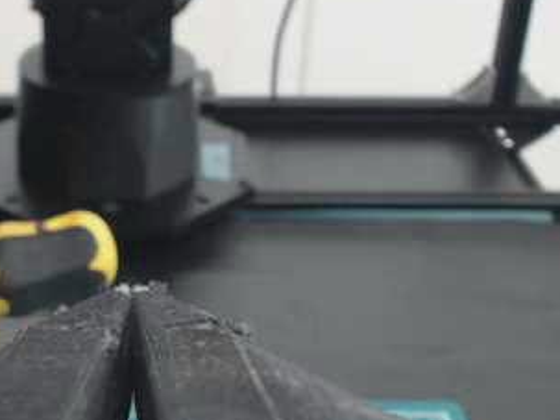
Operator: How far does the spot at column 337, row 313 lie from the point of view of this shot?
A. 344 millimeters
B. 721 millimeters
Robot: B
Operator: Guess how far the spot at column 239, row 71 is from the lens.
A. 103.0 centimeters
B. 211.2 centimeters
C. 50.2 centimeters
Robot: B
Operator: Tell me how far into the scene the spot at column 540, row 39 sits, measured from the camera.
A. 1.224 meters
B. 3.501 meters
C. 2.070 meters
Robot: C
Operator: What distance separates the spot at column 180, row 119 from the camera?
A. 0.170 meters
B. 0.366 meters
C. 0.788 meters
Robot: C
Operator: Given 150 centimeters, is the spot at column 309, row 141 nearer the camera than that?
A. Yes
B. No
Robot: A
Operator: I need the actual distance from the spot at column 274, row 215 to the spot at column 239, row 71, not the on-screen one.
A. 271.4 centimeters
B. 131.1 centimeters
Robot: B
